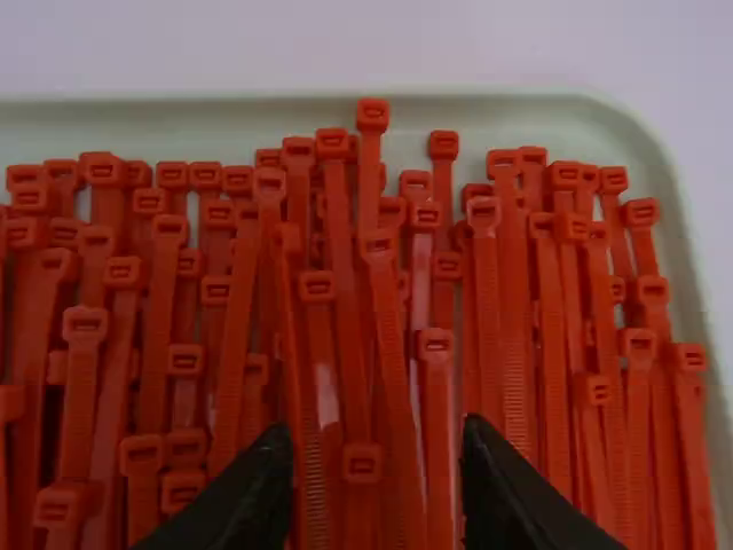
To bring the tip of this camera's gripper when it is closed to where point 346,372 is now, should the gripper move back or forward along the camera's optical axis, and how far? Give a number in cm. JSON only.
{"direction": "forward", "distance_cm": 1.8}

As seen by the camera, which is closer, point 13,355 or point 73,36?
point 13,355

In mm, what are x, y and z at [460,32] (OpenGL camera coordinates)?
(30, 87, -156)

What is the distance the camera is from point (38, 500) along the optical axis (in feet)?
0.316

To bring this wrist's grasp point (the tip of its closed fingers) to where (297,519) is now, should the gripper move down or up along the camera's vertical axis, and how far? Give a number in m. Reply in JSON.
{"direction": "down", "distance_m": 0.023}

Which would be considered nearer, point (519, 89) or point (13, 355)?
point (13, 355)

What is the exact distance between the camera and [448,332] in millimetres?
119

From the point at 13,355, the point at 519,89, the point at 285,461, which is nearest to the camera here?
the point at 285,461

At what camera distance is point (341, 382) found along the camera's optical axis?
0.371 feet

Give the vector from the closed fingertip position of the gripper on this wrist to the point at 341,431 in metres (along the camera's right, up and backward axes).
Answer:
(-0.009, -0.003, -0.016)

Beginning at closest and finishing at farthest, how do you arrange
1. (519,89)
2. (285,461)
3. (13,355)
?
(285,461)
(13,355)
(519,89)

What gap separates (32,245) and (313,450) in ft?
0.289

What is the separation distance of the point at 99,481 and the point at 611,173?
0.539ft

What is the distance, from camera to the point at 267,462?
0.240ft

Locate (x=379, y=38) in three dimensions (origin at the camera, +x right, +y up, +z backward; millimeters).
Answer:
(1, 83, -153)

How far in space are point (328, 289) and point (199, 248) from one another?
4.0cm

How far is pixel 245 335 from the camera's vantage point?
0.115 m

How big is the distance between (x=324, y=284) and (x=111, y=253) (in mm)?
57

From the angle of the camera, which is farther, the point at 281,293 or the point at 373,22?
the point at 373,22

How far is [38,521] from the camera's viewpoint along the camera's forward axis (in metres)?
0.095

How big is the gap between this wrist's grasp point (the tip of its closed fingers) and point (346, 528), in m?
0.029

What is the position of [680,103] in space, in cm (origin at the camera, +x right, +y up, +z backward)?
(10.8, 6.3, -15.7)

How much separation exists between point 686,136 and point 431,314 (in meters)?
0.114

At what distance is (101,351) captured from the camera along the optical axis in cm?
10.9

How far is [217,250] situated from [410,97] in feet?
0.241

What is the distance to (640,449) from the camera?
12.0 cm

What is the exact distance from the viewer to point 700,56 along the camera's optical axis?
0.535 ft
